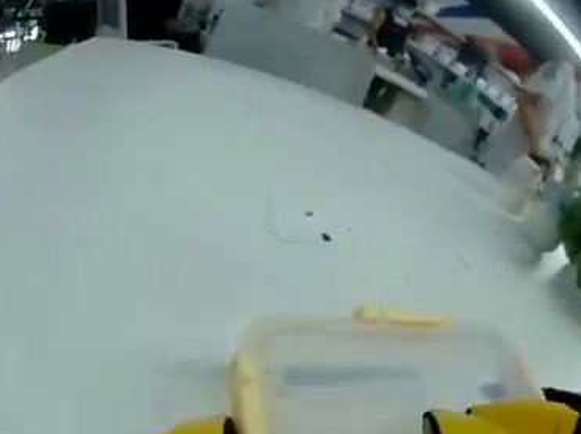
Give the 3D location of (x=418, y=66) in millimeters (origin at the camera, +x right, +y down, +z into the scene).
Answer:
(1899, -2433, 4614)

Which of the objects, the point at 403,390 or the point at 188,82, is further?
the point at 188,82

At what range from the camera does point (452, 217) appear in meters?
0.49

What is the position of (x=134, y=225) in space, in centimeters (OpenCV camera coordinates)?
(-12.0, 0.3, 23.6)

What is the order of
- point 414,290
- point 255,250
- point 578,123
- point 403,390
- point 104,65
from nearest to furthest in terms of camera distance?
point 403,390 < point 255,250 < point 414,290 < point 104,65 < point 578,123

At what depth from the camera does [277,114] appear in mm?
556

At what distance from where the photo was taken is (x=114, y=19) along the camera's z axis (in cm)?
151.3

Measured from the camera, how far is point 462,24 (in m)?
4.35

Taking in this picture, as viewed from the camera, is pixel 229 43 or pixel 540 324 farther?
pixel 229 43

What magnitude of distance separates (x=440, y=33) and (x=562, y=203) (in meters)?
5.06

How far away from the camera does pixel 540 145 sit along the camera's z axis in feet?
3.48

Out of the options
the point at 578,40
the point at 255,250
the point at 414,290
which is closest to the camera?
the point at 255,250

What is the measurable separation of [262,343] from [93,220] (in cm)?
15.9

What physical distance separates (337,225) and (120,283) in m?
0.22

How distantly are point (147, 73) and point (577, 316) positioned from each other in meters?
0.90

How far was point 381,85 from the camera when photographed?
11.516ft

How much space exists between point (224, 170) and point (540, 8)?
14.749 ft

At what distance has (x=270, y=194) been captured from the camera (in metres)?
0.34

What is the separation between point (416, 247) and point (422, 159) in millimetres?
407

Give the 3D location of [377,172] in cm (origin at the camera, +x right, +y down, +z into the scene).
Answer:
(13.4, -7.2, 51.0)

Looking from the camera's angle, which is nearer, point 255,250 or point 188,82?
point 255,250

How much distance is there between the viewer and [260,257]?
25.9 cm

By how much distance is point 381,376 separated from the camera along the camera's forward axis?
183 mm
